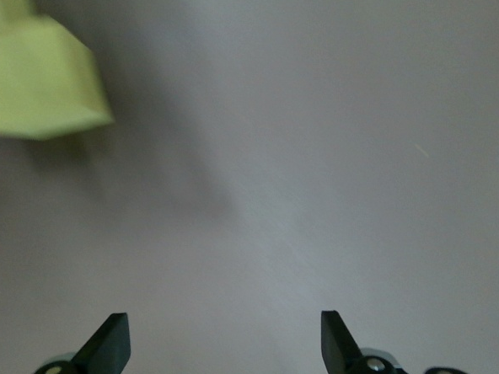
Query: I want to know how far the yellow block @ (38, 86) is from the camera. Report lengths in centimetres.
Result: 21.6 cm
Query: In the tool frame, what is the left/right and up/down move toward the yellow block @ (38, 86), in centimetres?
Result: Left: 12.8 cm, then up: 12.7 cm
